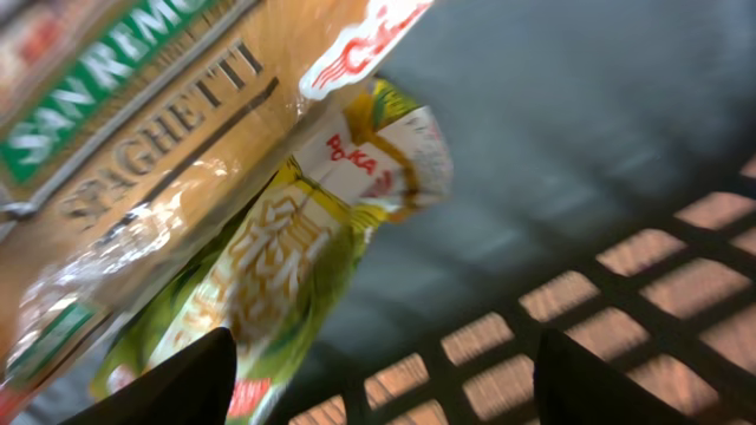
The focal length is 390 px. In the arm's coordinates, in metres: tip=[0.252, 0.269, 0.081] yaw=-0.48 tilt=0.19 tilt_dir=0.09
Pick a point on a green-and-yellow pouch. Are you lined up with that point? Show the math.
Green-and-yellow pouch: pixel (297, 253)
Where the gripper would land: (350, 238)
Error right in the picture ≈ -0.017 m
Error up in the picture ≈ 0.023 m (measured parallel to the ground, though from here the point appears below the landing spot)
Picture right, in the arm's axes = (cos(yaw), sin(yaw)) = (cos(-0.48), sin(-0.48)) = (0.887, -0.462)
Picture up, in the arm's axes = (-sin(yaw), cos(yaw)) = (0.462, 0.887)
Move = error right · picture right + error up · picture up = -0.017 · (0.887, -0.462) + 0.023 · (0.462, 0.887) = (-0.004, 0.028) m
New position = tip + move = (0.252, 0.269) + (-0.004, 0.028) = (0.248, 0.297) m
Length of the move = √((-0.004)² + 0.028²) = 0.028 m
Lined up (within 0.02 m)? 0.028 ≥ 0.02, so no
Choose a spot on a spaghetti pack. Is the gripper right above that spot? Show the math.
Spaghetti pack: pixel (131, 142)
Where the gripper would land: (350, 238)
Error right in the picture ≈ -0.052 m
Error up in the picture ≈ 0.050 m
Picture right, in the arm's axes = (cos(yaw), sin(yaw)) = (cos(-0.48), sin(-0.48)) = (0.887, -0.462)
Picture up, in the arm's axes = (-sin(yaw), cos(yaw)) = (0.462, 0.887)
Move = error right · picture right + error up · picture up = -0.052 · (0.887, -0.462) + 0.050 · (0.462, 0.887) = (-0.023, 0.068) m
New position = tip + move = (0.252, 0.269) + (-0.023, 0.068) = (0.229, 0.337) m
Length of the move = √((-0.023)² + 0.068²) = 0.072 m
Lined up (within 0.02 m)? 0.072 ≥ 0.02, so no
